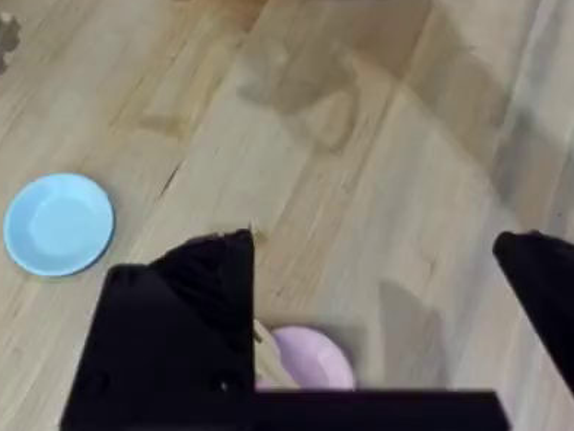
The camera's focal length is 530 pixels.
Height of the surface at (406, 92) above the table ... 0 in
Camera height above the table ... 15 in
